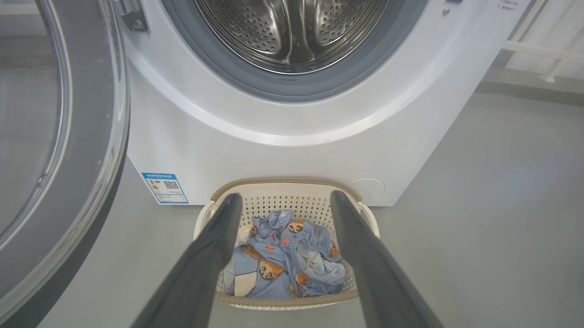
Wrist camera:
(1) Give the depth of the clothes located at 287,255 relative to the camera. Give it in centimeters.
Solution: 41.3 cm
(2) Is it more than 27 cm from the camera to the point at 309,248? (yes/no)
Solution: yes
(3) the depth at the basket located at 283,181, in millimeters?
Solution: 463 mm
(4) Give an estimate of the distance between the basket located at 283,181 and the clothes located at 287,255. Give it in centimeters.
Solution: 13.9 cm
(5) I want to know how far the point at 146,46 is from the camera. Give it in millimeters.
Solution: 284 mm
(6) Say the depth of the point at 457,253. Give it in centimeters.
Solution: 51.1 cm
